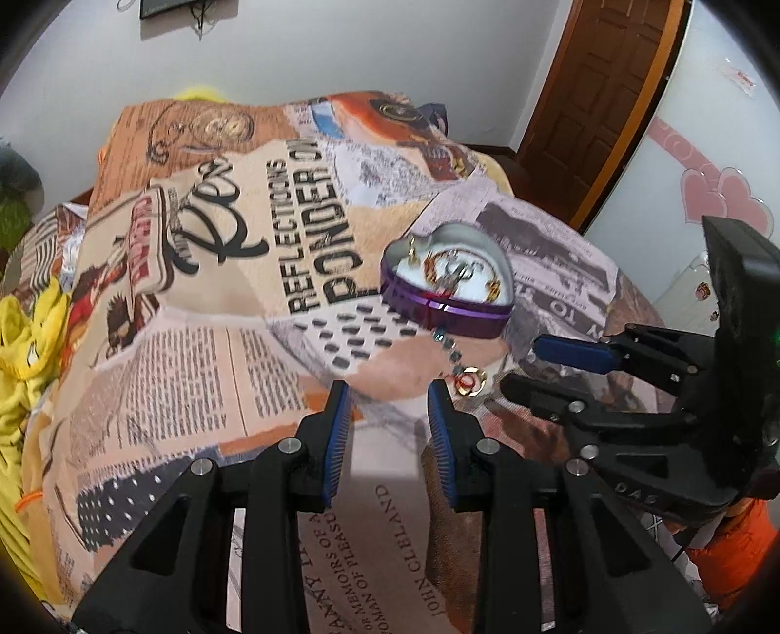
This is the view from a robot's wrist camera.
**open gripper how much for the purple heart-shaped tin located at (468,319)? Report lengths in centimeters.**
9.7

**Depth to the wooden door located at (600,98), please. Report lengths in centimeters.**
110.4

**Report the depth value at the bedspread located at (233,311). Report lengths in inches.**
7.5

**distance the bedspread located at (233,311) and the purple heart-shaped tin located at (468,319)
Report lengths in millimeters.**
162

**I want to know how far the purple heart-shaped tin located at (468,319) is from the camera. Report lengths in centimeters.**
19.6

